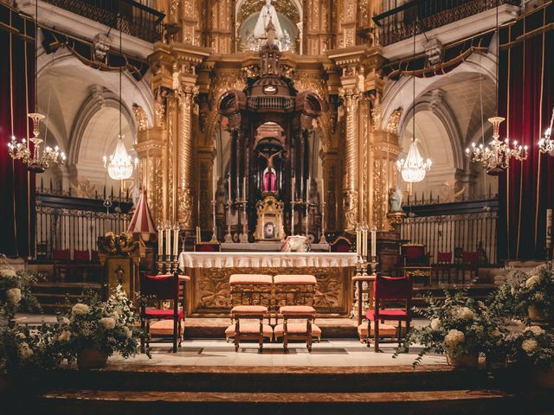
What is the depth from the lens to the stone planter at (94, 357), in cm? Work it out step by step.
Edges: (76, 358), (108, 358)
Actual span across the view ≈ 28.8 cm
Apparent span = 108 − 76 = 32 px
Focal length ≈ 560 px
Distance = focal length × actual span / apparent span = 560 × 28.8 / 32 = 504.0 cm
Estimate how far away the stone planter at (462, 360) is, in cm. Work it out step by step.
Edges: (446, 359), (478, 359)
Actual span across the view ≈ 30.5 cm
Apparent span = 478 − 446 = 32 px
Distance = focal length × actual span / apparent span = 560 × 30.5 / 32 = 533.8 cm
